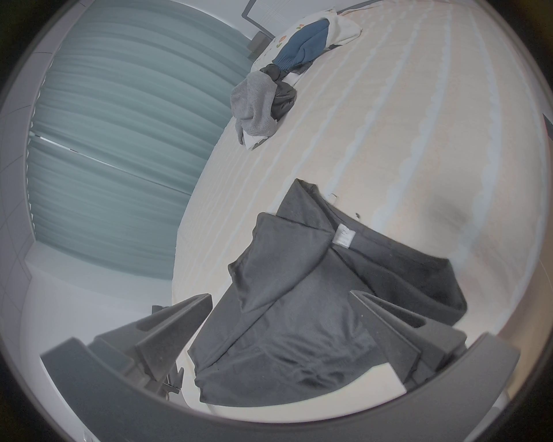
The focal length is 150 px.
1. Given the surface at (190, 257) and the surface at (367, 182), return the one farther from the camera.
The surface at (190, 257).
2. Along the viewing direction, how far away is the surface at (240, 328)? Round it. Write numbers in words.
Twenty-one centimetres.
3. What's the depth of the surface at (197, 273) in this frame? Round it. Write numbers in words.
Forty-eight centimetres.
